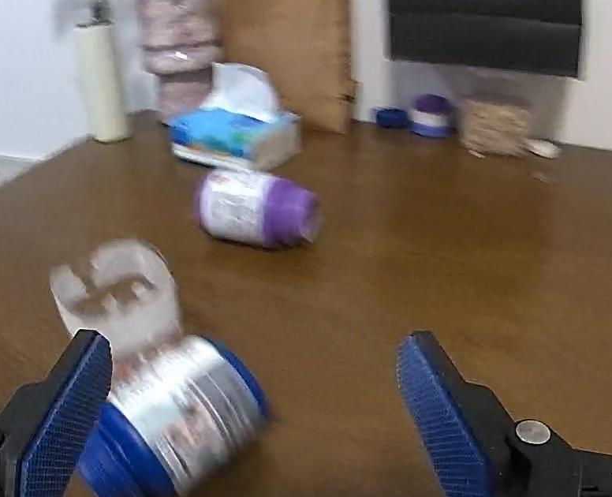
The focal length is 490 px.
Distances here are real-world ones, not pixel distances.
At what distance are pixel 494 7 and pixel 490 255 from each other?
0.293m

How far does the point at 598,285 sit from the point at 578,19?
29.8 centimetres

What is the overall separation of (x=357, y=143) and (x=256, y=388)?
0.485 metres

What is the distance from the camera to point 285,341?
341 mm

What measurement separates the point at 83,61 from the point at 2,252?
0.360 metres

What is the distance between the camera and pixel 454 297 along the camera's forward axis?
37.4cm

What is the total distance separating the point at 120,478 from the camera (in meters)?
0.195

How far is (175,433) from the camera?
209 millimetres

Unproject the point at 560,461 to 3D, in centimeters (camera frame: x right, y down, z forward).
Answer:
(4.6, 3.9, 7.2)

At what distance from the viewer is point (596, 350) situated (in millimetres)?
310

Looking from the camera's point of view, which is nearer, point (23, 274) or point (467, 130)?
point (23, 274)

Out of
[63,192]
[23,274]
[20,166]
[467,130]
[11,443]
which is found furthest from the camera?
[20,166]

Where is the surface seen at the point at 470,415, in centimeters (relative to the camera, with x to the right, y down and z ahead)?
(3.3, 3.3, 8.8)

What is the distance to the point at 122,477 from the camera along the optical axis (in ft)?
0.641

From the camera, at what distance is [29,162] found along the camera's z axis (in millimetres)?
1105

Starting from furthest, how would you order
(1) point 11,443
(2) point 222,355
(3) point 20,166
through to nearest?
(3) point 20,166 → (2) point 222,355 → (1) point 11,443

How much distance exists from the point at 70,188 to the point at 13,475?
0.580 metres

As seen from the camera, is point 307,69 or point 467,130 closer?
point 467,130

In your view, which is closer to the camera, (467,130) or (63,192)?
(63,192)

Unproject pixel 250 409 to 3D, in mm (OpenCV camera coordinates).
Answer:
(-27, 83, 238)

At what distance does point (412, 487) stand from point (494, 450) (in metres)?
0.187

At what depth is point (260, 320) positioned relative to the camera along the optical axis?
1.178ft

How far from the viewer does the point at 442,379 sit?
3.95 inches
